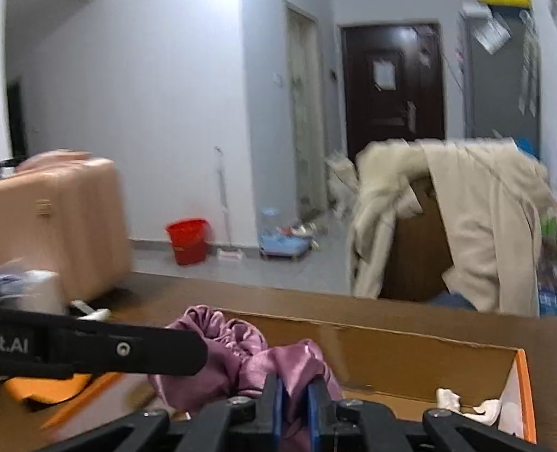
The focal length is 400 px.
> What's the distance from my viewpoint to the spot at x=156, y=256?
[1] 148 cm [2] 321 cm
2
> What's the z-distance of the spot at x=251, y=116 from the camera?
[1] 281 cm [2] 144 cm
1
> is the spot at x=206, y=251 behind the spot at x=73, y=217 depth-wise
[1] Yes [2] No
1
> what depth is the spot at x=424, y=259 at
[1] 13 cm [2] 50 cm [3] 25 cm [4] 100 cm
4
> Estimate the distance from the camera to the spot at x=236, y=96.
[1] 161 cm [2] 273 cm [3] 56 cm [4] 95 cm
2
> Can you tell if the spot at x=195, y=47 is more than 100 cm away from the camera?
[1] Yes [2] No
1
